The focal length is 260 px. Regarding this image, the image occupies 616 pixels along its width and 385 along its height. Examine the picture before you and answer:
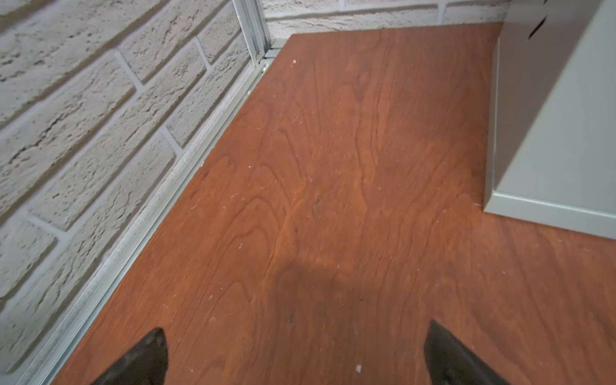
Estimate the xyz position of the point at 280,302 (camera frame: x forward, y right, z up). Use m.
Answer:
(0.189, -0.020, -0.074)

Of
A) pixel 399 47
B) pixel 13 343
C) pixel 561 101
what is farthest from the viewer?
pixel 399 47

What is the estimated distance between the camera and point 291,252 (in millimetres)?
209

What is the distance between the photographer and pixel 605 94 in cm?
12.0

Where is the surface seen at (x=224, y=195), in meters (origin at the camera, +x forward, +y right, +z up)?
(0.259, -0.085, -0.004)

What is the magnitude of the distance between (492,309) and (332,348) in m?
0.100

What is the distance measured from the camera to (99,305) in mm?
255

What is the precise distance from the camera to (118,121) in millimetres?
276

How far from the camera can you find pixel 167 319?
19.6 centimetres

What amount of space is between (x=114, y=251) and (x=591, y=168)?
1.352 ft

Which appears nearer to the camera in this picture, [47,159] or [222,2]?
[47,159]

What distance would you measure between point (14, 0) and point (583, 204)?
0.418m

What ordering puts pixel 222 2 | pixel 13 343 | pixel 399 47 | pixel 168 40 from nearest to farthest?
pixel 13 343
pixel 168 40
pixel 399 47
pixel 222 2

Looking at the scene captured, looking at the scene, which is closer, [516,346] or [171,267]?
[516,346]

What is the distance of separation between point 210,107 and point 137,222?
193mm

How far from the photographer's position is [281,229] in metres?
0.224

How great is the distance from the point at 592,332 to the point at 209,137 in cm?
40.8

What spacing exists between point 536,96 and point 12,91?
360mm

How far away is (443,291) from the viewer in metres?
0.174

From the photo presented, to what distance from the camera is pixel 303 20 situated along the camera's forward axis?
1.455 feet

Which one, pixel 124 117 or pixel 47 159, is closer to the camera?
pixel 47 159

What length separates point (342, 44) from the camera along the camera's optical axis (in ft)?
1.279

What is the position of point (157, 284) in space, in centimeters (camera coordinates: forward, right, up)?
(21.5, -12.7, -7.2)
